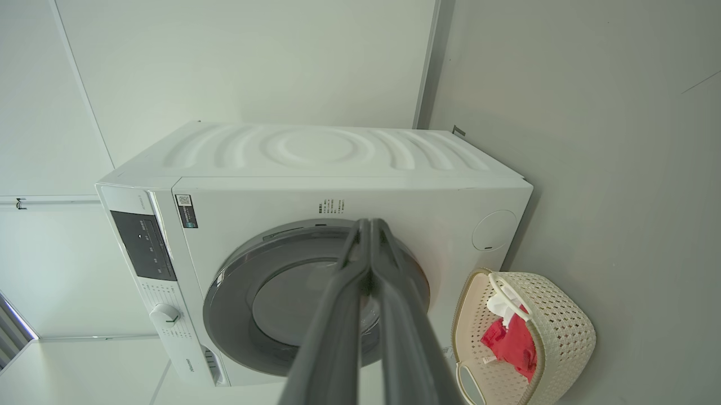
How far back from the lens is the spot at pixel (161, 184)? Use a full sentence.
Answer: From the viewpoint of this photo, the spot at pixel (161, 184) is 47.6 cm away.
How far from the camera would you say the spot at pixel (436, 43) is? Use a full sentence.
Answer: In this image, the depth of the spot at pixel (436, 43) is roughly 92.6 cm.
What is the distance between the spot at pixel (485, 264) and the spot at pixel (161, 184), measured point to point? Use a full sentence.
Answer: Measured point to point, the spot at pixel (485, 264) and the spot at pixel (161, 184) are 66.8 cm apart.
Which one is closer to the lens, the spot at pixel (485, 264) or the spot at pixel (617, 322), in this image? Use a full sentence.
Answer: From the camera's viewpoint, the closer of the spot at pixel (485, 264) and the spot at pixel (617, 322) is the spot at pixel (617, 322).
For this photo, is the spot at pixel (159, 176) or the spot at pixel (667, 142) closer to the camera? Use a full sentence.
Answer: Checking the spot at pixel (159, 176) against the spot at pixel (667, 142), the one with less depth is the spot at pixel (667, 142).
How far is the spot at pixel (667, 142) from the spot at pixel (436, 43)? Use a full sentence.
Answer: From the spot at pixel (667, 142) to the spot at pixel (436, 43) it is 77.8 cm.
